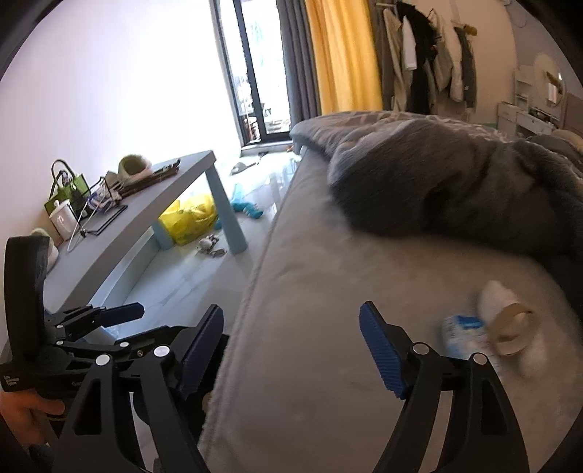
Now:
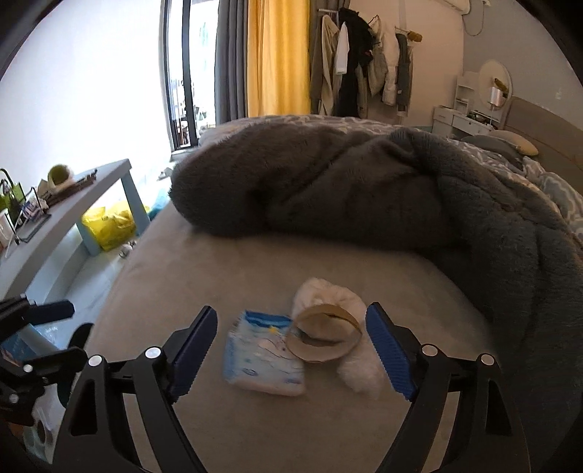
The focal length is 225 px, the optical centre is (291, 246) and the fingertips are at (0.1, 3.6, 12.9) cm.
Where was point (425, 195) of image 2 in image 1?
[545, 206]
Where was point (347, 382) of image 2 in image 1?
[523, 370]
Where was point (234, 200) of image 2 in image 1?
[418, 200]
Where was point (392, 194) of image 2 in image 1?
[527, 203]
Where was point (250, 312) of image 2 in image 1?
[456, 316]
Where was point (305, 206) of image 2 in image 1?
[480, 211]
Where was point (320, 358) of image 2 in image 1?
[510, 351]
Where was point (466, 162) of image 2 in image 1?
[573, 179]
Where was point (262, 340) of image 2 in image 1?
[470, 341]
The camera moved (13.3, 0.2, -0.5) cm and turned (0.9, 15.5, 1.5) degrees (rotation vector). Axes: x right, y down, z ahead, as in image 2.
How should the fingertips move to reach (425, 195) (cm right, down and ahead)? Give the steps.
Match in image 1: (545, 206)
Lens distortion: too large to triangulate
Depth: about 24.0 cm
Right of the camera: about 16.7 cm
Down from the camera: about -6.3 cm
From the fingertips = (right, down, depth) - fingertips = (16.7, -6.3, 24.0) - (0.1, 3.6, 12.9) = (16.6, -9.9, 11.1) cm
Would the fingertips close on that exact spot? no
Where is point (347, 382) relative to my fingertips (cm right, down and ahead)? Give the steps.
Match in image 1: (523, 370)
Lens distortion: too large to triangulate
Depth: about 13.9 cm
Right of the camera: about 4.1 cm
Down from the camera: about 10.0 cm
From the fingertips = (right, down, depth) - fingertips = (4.1, 10.0, 13.9) - (0.1, 3.6, 12.9) = (4.0, 6.4, 1.0) cm
Would the fingertips close on that exact spot? no
